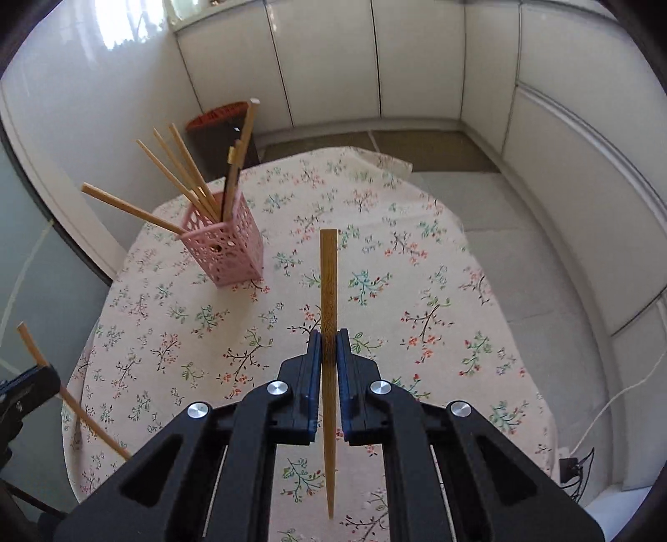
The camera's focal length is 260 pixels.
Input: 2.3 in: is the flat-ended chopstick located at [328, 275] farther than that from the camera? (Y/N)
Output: Y
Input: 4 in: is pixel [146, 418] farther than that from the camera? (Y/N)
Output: Y
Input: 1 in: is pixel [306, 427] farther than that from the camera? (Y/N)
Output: Y
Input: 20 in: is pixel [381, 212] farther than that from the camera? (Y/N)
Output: N
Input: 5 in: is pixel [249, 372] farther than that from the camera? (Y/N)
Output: Y
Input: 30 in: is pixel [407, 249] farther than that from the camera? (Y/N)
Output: N
